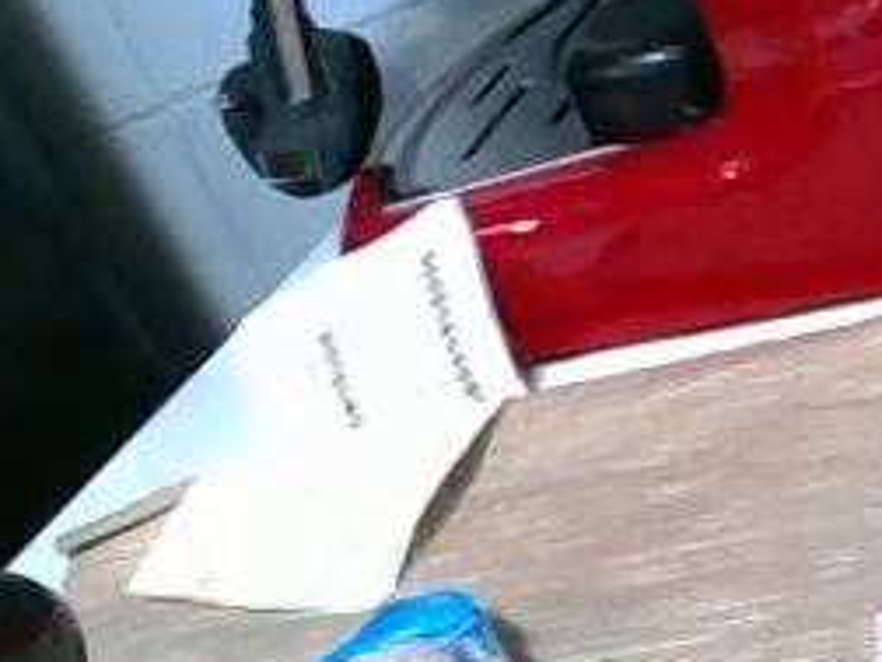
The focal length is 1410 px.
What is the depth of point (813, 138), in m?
0.282
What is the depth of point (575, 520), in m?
0.275
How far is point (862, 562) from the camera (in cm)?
22.4
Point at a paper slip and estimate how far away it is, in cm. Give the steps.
Position in the image: (372, 366)
Edges: (222, 600), (468, 230)
Size in pixels = √((468 - 222)² + (600 - 230)²) = 444 px
Physical size ≈ 10.4 cm
Distance from the camera = focal length × physical size / size in pixels = 1410 × 10.4 / 444 = 33.0 cm
